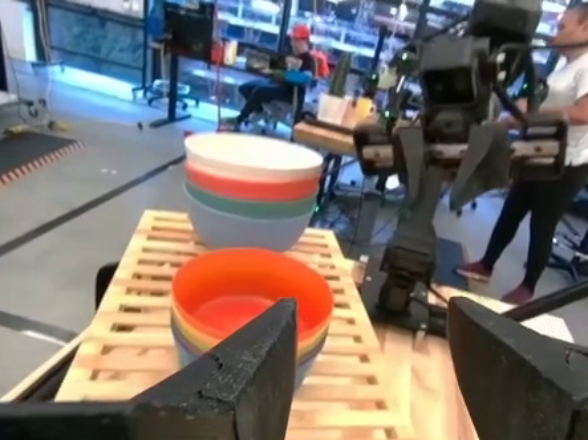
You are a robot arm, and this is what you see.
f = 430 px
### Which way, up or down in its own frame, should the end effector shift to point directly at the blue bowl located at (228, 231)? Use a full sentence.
To aim directly at the blue bowl located at (228, 231), the end effector must shift, in its own frame, down.

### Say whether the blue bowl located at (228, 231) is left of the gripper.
yes

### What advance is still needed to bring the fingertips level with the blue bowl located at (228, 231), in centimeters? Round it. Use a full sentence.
The fingertips would draw even with the blue bowl located at (228, 231) after a forward move of 32 cm.

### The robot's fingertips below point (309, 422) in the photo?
No.

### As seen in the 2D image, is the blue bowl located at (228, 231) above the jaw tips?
Yes.

